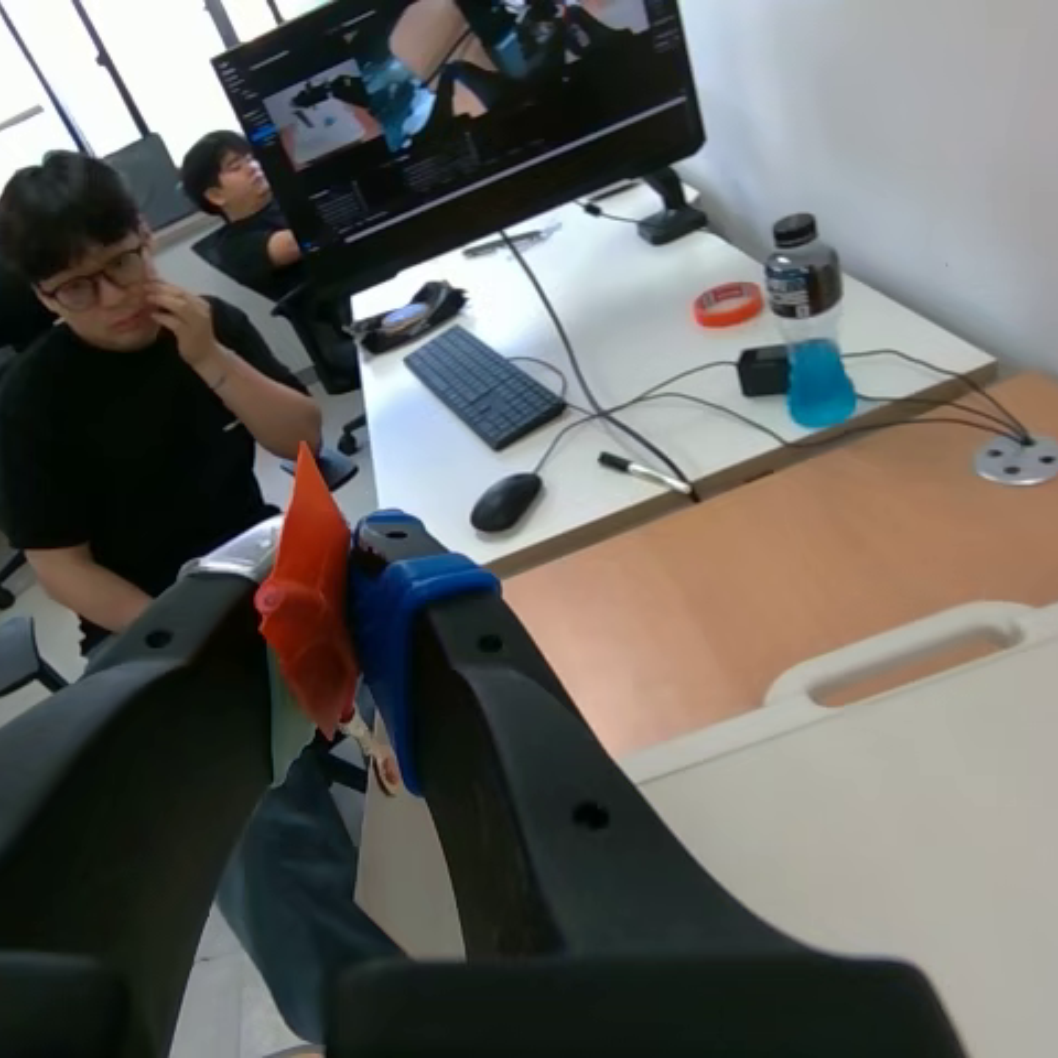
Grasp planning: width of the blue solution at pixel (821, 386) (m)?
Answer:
0.062 metres
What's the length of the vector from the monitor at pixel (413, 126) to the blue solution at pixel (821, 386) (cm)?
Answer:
66.2 centimetres
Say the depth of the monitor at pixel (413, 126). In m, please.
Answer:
1.191 metres
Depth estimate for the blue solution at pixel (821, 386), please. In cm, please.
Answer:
90.3 centimetres
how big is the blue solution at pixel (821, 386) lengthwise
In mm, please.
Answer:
91 millimetres
